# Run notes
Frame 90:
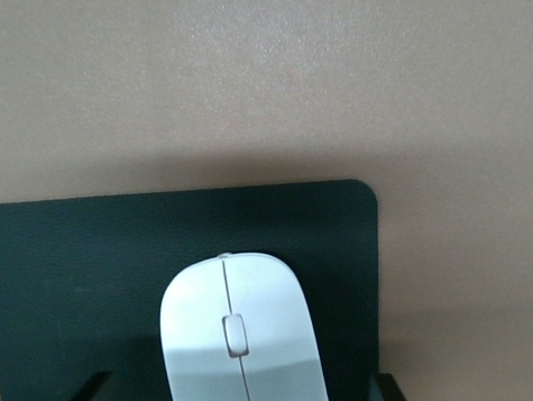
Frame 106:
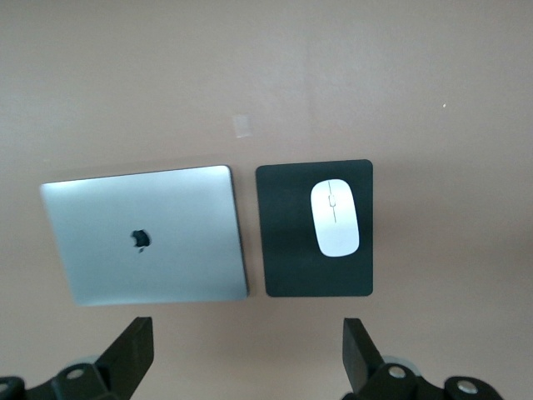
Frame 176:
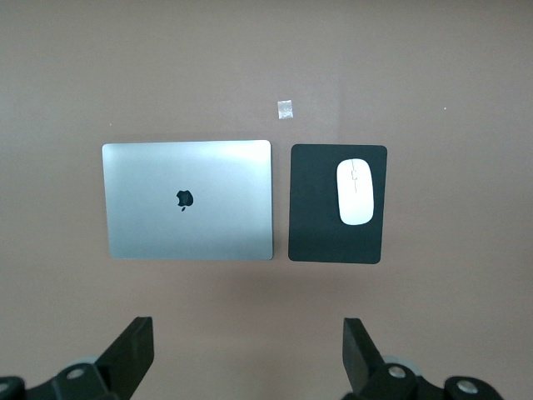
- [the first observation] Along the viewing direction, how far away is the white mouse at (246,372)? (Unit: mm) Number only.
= 161
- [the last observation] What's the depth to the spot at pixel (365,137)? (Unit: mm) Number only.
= 546
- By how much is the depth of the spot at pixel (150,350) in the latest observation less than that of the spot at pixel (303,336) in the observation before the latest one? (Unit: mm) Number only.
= 370
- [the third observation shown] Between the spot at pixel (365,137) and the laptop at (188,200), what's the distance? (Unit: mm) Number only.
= 327
